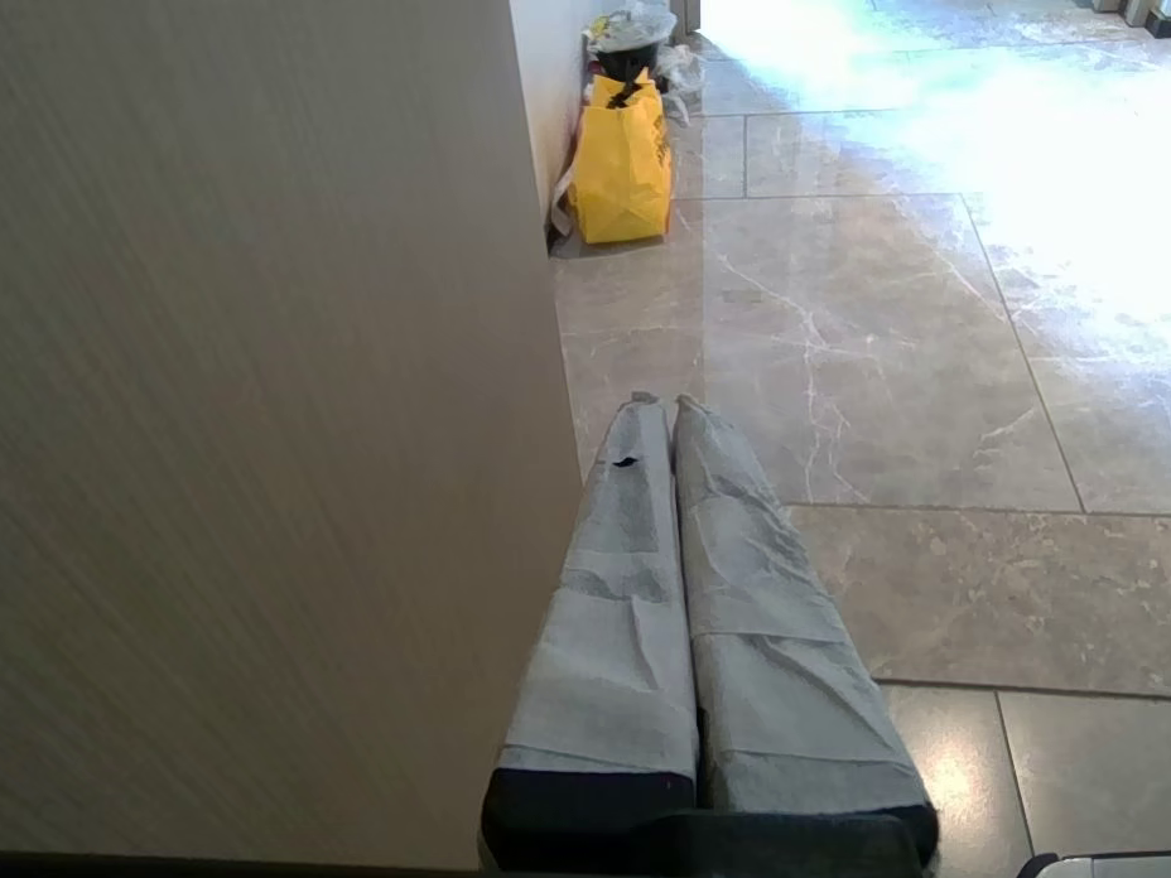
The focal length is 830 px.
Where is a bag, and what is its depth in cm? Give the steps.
Pixel: (620, 193)
Opposite edges: (620, 83), (620, 240)
Size in pixels = 240 - 83 = 157 px
Real size ≈ 27.5 cm
Distance = focal length · real size / size in pixels = 830 · 27.5 / 157 = 145.4 cm
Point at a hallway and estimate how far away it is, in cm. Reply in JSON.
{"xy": [1012, 281], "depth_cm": 135.3}
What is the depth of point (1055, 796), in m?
0.760
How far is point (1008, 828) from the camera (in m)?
0.745
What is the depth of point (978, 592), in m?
0.929
